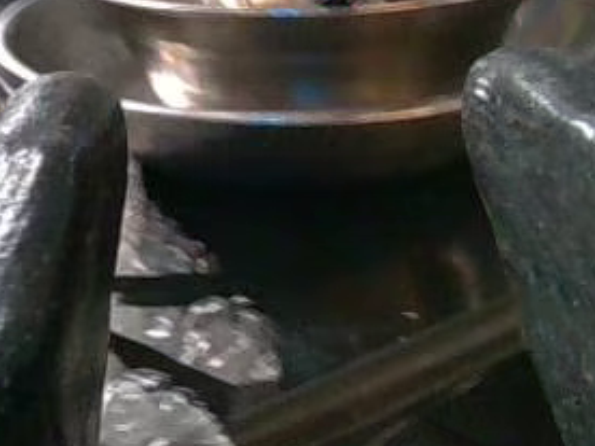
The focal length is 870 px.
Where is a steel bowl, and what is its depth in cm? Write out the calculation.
Position in the image: (246, 42)
Edge pixels: (99, 16), (519, 1)
Span in pixels = sqrt((519 - 99)^2 + (16 - 1)^2) = 420 px
Actual span: about 10.9 cm
Distance from the camera = focal length * actual span / span in pixels = 870 * 10.9 / 420 = 22.6 cm
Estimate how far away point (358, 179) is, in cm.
20.8
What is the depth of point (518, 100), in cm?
8.5
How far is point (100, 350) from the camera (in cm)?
7.4
